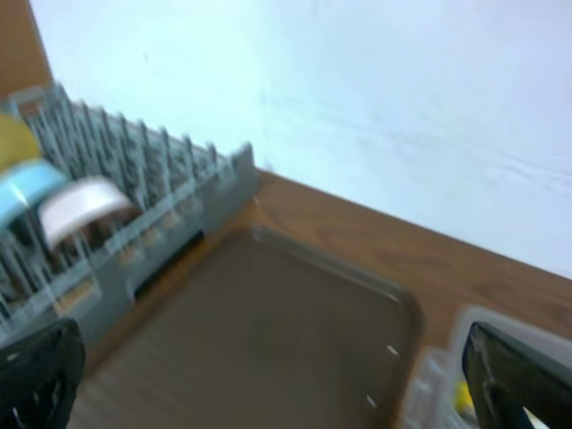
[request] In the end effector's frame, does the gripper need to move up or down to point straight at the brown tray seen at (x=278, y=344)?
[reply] Down
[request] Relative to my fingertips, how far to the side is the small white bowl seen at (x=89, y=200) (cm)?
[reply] Left by 21.7 cm
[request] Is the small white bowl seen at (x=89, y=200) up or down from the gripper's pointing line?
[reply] Down
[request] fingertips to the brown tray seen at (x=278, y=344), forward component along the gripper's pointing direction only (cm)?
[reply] 27.5 cm
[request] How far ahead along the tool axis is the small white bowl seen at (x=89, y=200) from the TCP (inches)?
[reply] 14.0 in
